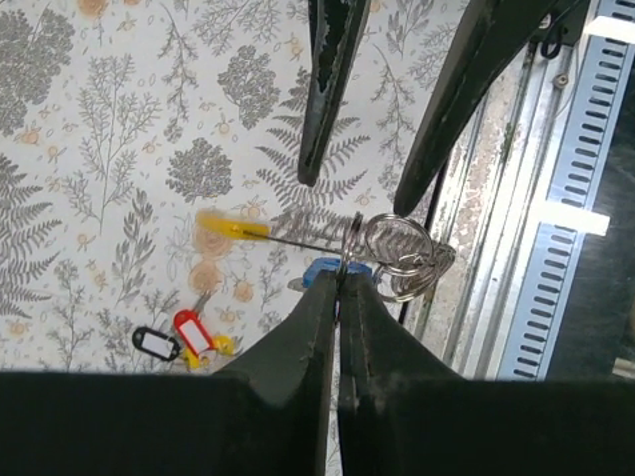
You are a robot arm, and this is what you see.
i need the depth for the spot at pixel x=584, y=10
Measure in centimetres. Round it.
approx. 42 cm

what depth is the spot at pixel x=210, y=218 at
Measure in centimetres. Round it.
approx. 48 cm

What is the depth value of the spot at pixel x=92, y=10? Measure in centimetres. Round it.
approx. 49 cm

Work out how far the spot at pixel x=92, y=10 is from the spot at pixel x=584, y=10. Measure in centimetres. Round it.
approx. 45 cm

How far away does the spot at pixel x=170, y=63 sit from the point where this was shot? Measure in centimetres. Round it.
approx. 48 cm

